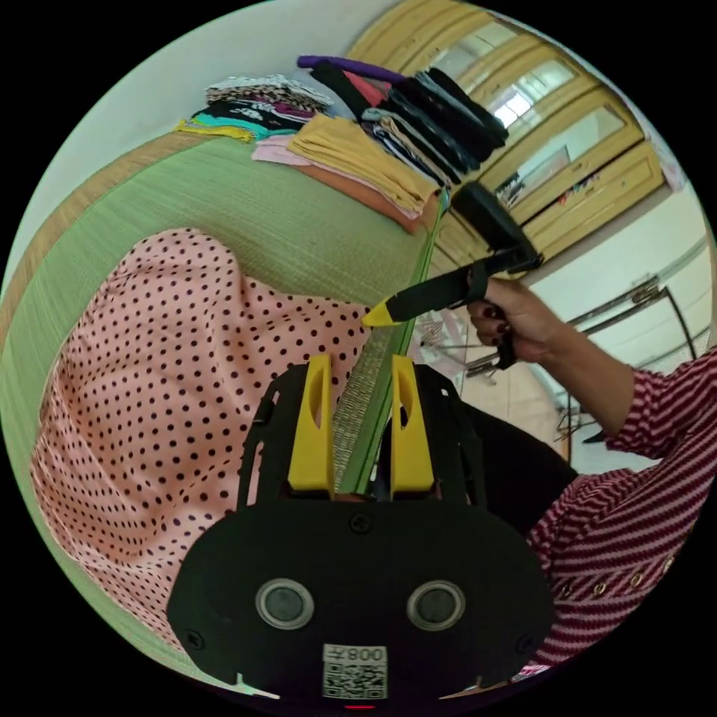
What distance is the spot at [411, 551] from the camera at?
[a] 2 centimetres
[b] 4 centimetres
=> b
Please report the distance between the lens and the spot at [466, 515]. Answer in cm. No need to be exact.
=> 5 centimetres
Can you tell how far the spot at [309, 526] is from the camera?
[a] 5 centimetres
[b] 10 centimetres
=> a
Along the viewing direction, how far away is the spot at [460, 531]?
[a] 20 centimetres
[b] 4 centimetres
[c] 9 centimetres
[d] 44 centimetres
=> b
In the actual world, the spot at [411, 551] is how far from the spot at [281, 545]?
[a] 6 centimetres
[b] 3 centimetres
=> b
